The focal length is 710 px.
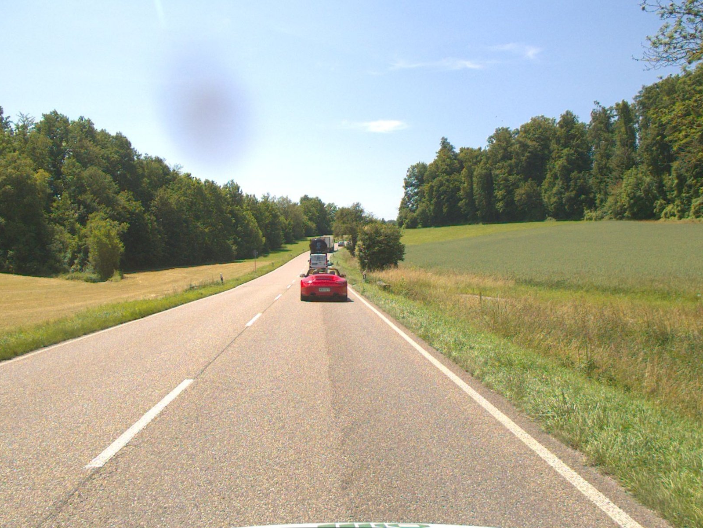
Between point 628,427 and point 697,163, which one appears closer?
point 628,427

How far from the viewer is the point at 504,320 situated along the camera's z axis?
71.3 ft

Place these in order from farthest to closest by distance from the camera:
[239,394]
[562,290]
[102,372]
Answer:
1. [562,290]
2. [102,372]
3. [239,394]

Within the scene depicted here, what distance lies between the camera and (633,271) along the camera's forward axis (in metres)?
50.8

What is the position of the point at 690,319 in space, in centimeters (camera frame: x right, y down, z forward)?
(1096, 171, 2320)

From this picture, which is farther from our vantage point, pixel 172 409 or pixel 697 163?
pixel 697 163

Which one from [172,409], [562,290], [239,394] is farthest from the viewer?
[562,290]

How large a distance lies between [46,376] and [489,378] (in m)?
6.36

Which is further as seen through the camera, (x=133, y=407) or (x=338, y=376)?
(x=338, y=376)

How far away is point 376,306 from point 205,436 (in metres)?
19.5

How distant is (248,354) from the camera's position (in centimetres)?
1214

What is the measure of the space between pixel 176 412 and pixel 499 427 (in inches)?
129

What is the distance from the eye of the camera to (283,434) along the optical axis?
661 centimetres

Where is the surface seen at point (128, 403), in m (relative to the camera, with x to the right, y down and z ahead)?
(-2.53, 1.51, 8.00)

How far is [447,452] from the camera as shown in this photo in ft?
19.2

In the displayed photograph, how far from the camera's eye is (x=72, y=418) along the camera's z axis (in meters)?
7.31

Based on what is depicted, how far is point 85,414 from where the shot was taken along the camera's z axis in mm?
7481

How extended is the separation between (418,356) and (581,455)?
6.17m

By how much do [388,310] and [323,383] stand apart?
1313 cm

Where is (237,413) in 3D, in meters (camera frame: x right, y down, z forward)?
(-1.20, 1.49, 7.40)

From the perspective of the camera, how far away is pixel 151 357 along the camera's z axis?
12.2 m

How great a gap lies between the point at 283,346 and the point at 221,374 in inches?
138

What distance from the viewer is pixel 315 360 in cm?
1138
